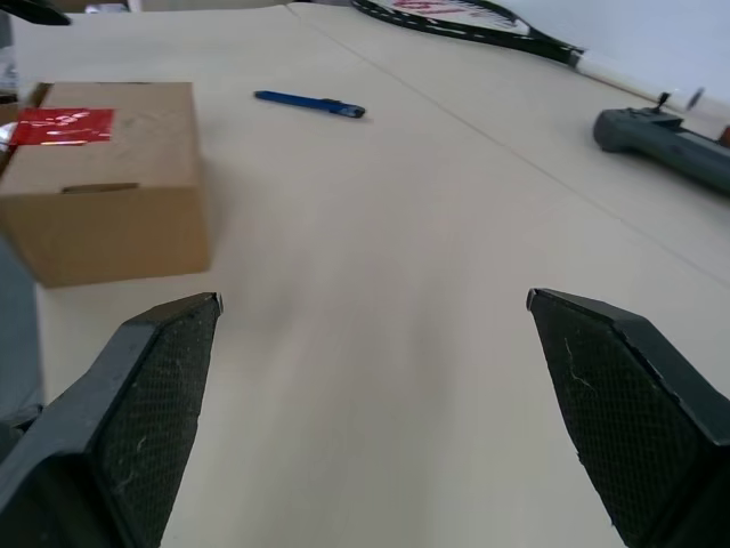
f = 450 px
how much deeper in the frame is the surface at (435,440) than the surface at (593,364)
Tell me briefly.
Depth difference is 11.0 centimeters.

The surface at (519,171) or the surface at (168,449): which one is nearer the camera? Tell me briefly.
The surface at (168,449) is closer to the camera.

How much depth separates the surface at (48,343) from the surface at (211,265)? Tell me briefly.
4.9 centimeters, approximately.

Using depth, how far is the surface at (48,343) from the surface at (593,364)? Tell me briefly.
My estimate is 23.5 centimeters.

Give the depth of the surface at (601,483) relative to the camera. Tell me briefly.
I'd estimate 7.5 centimeters.

